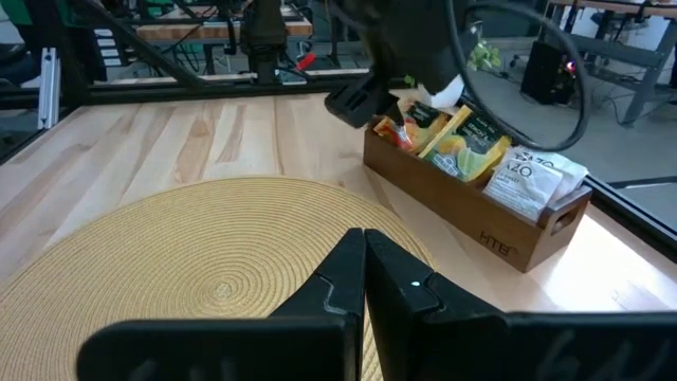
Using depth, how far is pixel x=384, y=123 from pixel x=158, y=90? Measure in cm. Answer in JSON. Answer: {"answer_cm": 52.3}
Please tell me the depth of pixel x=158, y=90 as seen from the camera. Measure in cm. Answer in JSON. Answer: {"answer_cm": 70.0}
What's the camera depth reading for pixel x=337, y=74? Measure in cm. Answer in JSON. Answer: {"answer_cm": 79.3}
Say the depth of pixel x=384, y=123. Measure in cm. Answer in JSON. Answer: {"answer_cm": 42.2}
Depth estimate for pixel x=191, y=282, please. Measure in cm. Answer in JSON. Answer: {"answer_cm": 28.9}
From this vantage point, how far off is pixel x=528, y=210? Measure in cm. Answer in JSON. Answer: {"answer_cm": 27.9}
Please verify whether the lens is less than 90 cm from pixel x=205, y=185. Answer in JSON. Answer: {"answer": true}
